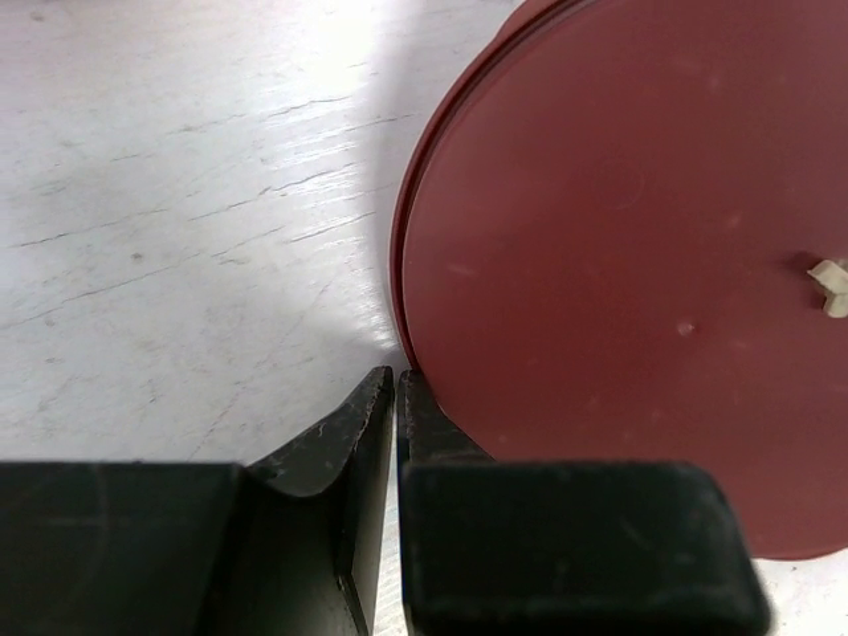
Question: Which way is the red disc lid from the fingertips, left or right, and how far in m?
Answer: Right 0.046 meters.

